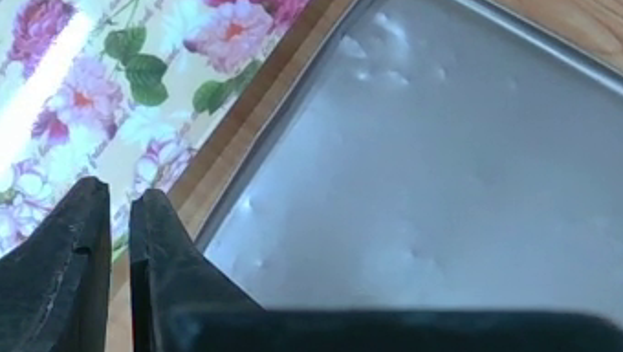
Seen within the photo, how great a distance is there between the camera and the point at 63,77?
12.66 inches

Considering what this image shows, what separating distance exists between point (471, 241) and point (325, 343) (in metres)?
0.296

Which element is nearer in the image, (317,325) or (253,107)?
(317,325)

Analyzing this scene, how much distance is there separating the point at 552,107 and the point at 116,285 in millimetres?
187

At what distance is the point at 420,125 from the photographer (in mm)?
325

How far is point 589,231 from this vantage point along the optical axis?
326mm

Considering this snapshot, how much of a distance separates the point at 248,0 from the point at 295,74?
3.7 centimetres

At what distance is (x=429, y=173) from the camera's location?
325mm

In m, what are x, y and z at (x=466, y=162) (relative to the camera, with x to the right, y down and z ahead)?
(0.058, -0.006, 0.325)

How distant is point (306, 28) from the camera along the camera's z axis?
1.075 ft

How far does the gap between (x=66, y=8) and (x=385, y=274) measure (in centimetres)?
17.1

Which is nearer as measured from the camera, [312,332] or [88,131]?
[312,332]

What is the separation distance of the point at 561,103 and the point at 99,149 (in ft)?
0.602

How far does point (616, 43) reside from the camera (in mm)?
331

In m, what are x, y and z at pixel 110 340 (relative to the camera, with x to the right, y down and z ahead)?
(-0.083, 0.068, 0.324)

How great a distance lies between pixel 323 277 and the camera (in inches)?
12.73

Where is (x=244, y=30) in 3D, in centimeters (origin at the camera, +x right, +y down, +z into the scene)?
(-2.8, -6.0, 32.5)

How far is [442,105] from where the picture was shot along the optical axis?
326 mm

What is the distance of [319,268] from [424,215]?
0.046 m

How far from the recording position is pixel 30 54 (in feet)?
1.054

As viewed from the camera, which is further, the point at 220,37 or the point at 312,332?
the point at 220,37
